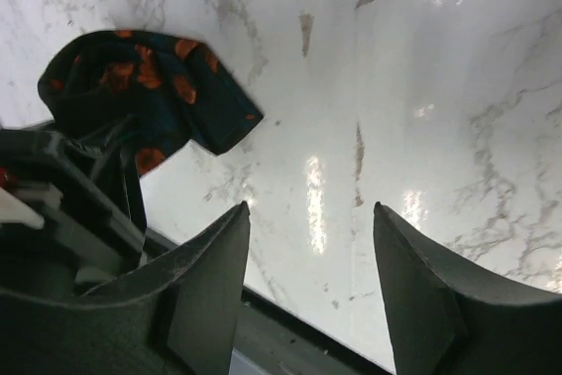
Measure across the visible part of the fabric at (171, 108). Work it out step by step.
Physical span ≈ 12.9 cm
Edge pixels: (62, 50), (236, 143)
Apparent span = √((236 - 62)² + (143 - 50)²) = 197 px
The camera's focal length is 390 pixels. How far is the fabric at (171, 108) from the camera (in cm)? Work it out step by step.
Depth = focal length × physical span / apparent span = 390 × 12.9 / 197 = 25.5 cm
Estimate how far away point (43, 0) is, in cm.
30.9
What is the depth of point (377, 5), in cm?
15.4
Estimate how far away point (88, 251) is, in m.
0.156
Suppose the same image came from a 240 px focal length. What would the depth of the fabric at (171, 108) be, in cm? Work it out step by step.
Depth = focal length × physical span / apparent span = 240 × 12.9 / 197 = 15.7 cm
